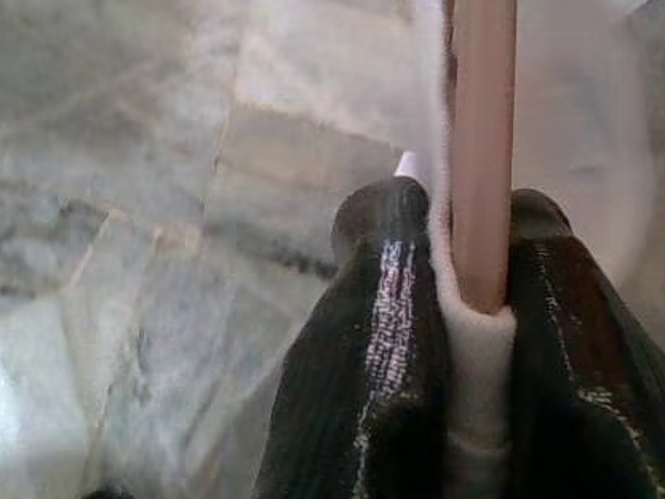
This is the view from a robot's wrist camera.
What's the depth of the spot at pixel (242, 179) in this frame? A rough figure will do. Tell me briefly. Looks like 719 millimeters.
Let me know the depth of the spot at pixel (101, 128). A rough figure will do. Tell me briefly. 755 millimeters, roughly.
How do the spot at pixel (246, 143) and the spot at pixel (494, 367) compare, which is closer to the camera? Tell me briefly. It's the spot at pixel (494, 367).
